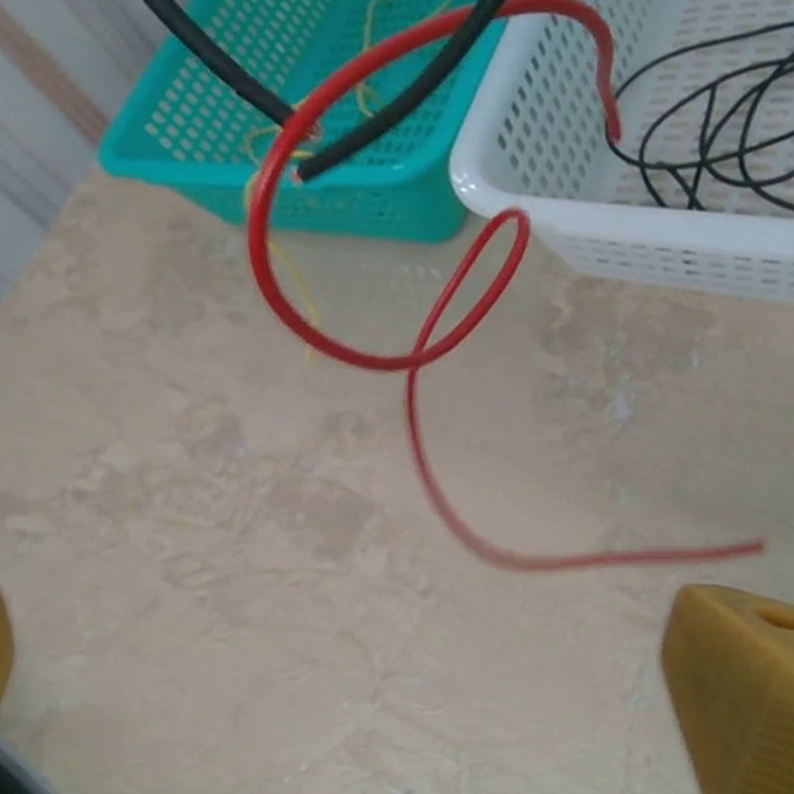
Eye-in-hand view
**Question:** Quick check: fingertips to the white basket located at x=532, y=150, along the approach axis, how far? A rough figure will do.
**Answer:** 303 mm

**Question:** how much left or right till im lined up with the white basket
A rough figure will do.
**Answer:** right by 100 mm

